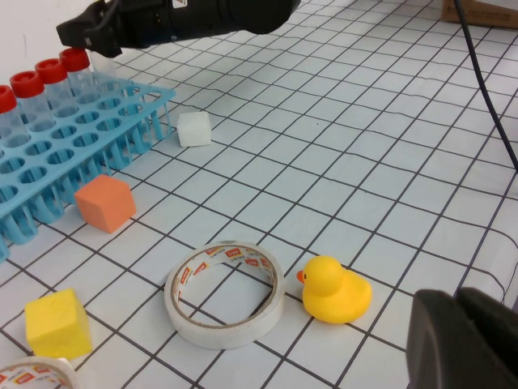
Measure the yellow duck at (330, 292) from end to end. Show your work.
Real size ≈ 5.4 cm
Edge pixels: (301, 271), (362, 314)
Size in the image = sqrt((362 - 301)^2 + (314 - 271)^2) = 75 px
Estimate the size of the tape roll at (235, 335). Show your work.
Real size ≈ 9.0 cm
Edge pixels: (165, 294), (283, 294)
Size in the image = 283 - 165 = 118 px
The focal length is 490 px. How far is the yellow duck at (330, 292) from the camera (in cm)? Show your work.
Distance from the camera = focal length * real size / size in the image = 490 * 5.4 / 75 = 35.3 cm
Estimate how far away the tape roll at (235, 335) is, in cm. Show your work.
Distance from the camera = focal length * real size / size in the image = 490 * 9.0 / 118 = 37.4 cm
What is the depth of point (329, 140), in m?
0.56
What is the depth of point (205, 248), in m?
0.42
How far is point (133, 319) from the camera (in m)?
0.38
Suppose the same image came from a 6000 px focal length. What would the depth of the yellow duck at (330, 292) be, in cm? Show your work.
Distance from the camera = focal length * real size / size in the image = 6000 * 5.4 / 75 = 432.0 cm
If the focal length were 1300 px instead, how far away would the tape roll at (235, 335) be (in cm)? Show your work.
Distance from the camera = focal length * real size / size in the image = 1300 * 9.0 / 118 = 99.2 cm
